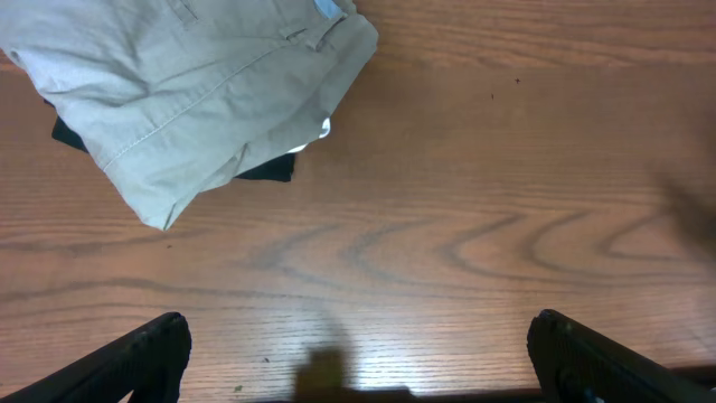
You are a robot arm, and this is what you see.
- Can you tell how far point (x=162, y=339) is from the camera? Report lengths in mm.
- Point (x=162, y=339) sits about 83 mm away.
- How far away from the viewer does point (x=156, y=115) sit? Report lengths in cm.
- Roughly 26.8 cm from the viewpoint.
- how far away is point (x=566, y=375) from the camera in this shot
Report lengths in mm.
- Roughly 81 mm.
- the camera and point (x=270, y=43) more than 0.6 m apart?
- No
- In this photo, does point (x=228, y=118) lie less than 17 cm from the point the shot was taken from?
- No
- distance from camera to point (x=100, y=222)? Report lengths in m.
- About 0.398 m from the camera.
